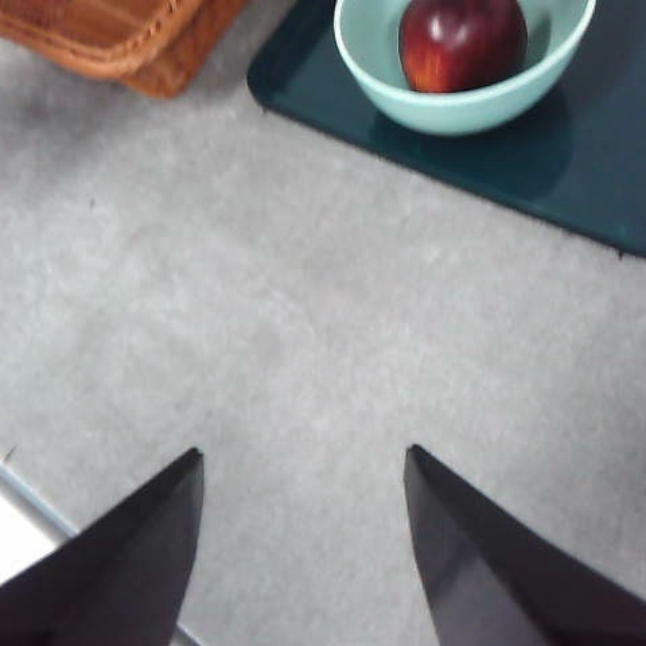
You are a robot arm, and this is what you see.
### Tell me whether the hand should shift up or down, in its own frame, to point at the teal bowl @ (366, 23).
up

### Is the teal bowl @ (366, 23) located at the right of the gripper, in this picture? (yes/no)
yes

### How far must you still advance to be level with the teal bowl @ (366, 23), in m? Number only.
0.256

